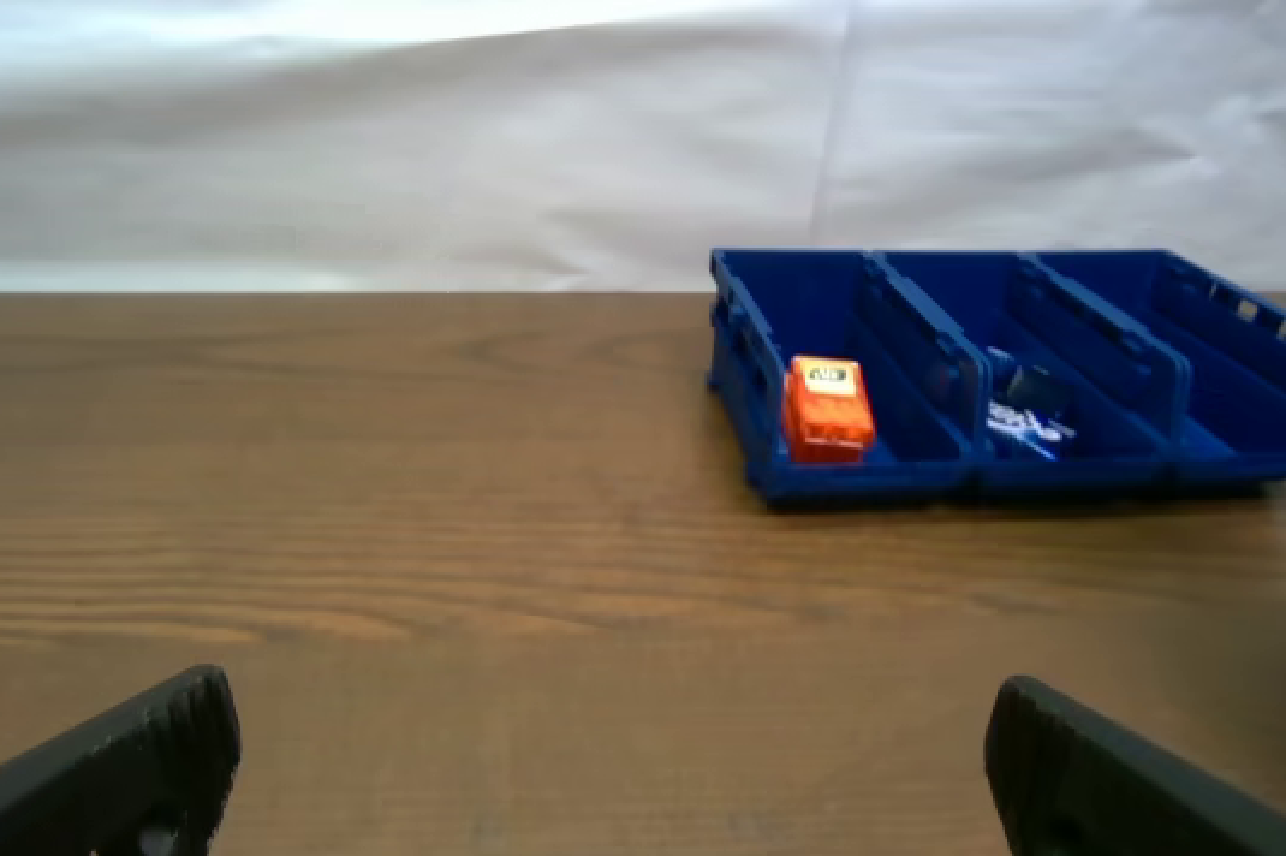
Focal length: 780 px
The blue three-compartment tray at [1219, 385] gets reached by a sideways scan starting at the image centre if the scan goes which way, right or left? Right.
If the photo were flipped horizontally, which side would the blue three-compartment tray at [1219, 385] be on, left or right? Left.
